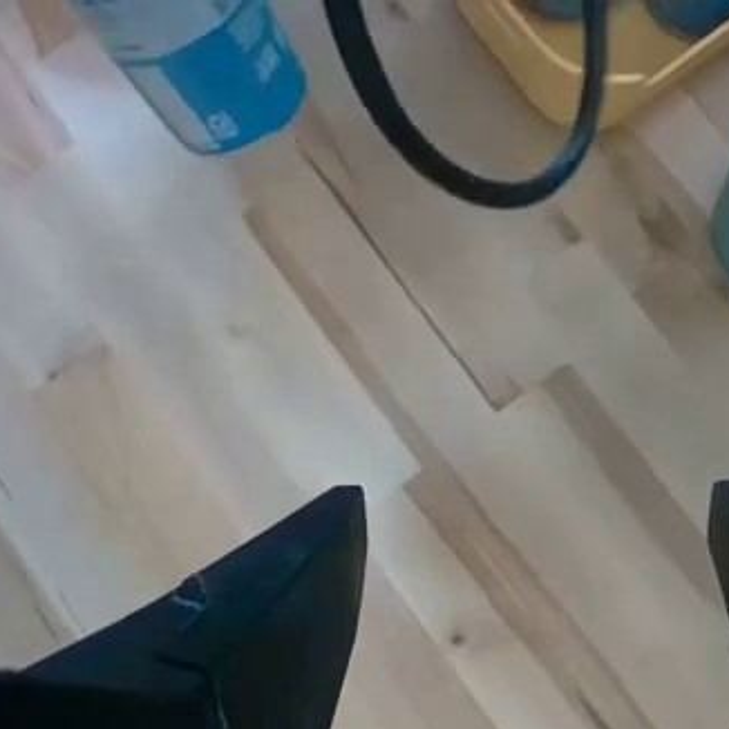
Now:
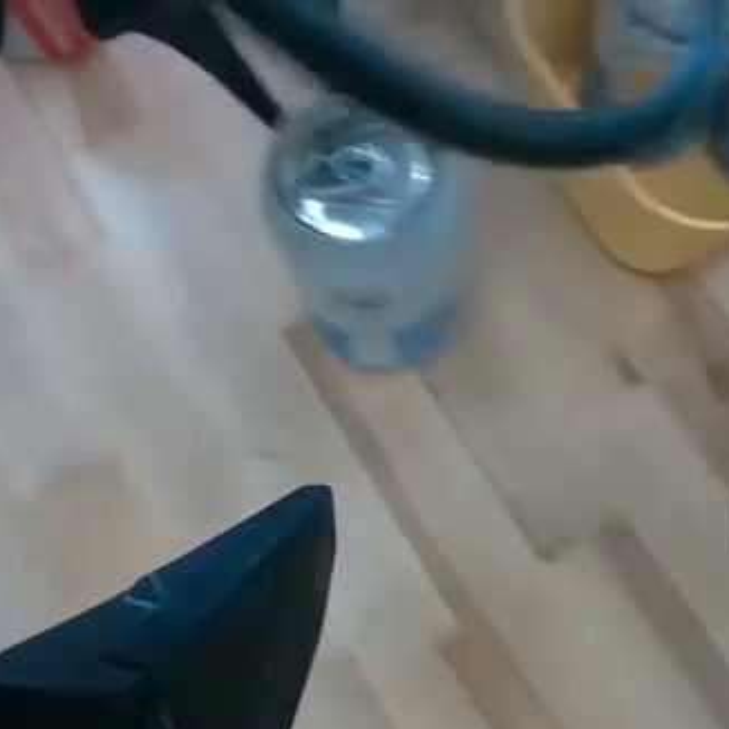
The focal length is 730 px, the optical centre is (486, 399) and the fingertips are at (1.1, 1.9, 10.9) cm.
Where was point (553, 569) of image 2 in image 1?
[504, 415]
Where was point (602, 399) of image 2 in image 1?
[546, 259]
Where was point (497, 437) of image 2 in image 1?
[447, 299]
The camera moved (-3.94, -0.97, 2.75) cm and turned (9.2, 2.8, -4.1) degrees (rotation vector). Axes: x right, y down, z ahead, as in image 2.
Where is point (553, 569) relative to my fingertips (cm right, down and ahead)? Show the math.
Same point in image 1: (504, 415)
Lens distortion: small
Without the rotation = (504, 415) rotated by (-9.2, -2.8, 4.1) degrees = (463, 534)
Parallax in x = 463 - 553 = -90 px
Pixels from centre = 463 - 486 = -23 px
Depth = (focal length * move right - pixels from centre * move ahead) / parallax = (730 * (-3.94) - (-23) * 2.75) / (-90) = (-2876.2 - (-63.25)) / (-90) = -2812.95 / (-90) = 31.3 cm
Right of the camera = (x - centre x) * depth / focal length = (553 - 486) * 31.3 / 730 = 2.9 cm
Down from the camera = (y - centre y) * depth / focal length = (569 - 399) * 31.3 / 730 = 7.3 cm
From the fingertips = (right, down, depth) - fingertips = (2.9, 7.3, 31.3) - (1.1, 1.9, 10.9) = (1.8, 5.4, 20.4) cm
Is that point where the fingertips would close? no
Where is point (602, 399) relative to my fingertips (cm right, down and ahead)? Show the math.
Same point in image 1: (546, 259)
Lens distortion: small
Without the rotation = (546, 259) rotated by (-9.2, -2.8, 4.1) degrees = (515, 381)
Parallax in x = 515 - 602 = -87 px
Pixels from centre = 515 - 486 = 29 px
Depth = (focal length * move right - pixels from centre * move ahead) / parallax = (730 * (-3.94) - 29 * 2.75) / (-87) = (-2876.2 - 79.75) / (-87) = -2955.95 / (-87) = 34.0 cm
Right of the camera = (x - centre x) * depth / focal length = (602 - 486) * 34.0 / 730 = 5.4 cm
Down from the camera = (y - centre y) * depth / focal length = (399 - 399) * 34.0 / 730 = 0.0 cm
From the fingertips = (right, down, depth) - fingertips = (5.4, 0.0, 34.0) - (1.1, 1.9, 10.9) = (4.3, -1.9, 23.1) cm
Is that point where the fingertips would close? no
